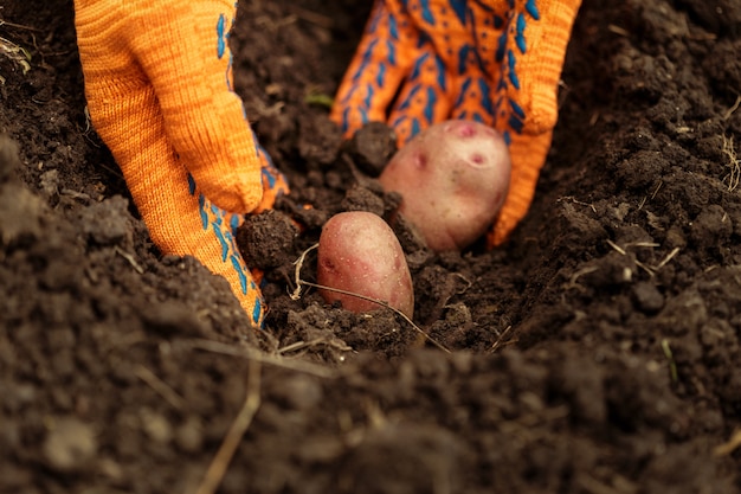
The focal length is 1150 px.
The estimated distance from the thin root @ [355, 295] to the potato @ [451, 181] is 0.076 meters.
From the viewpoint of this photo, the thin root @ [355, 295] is 0.470 meters away.
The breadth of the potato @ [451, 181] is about 0.053 meters.
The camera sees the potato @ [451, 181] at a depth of 0.510 meters.
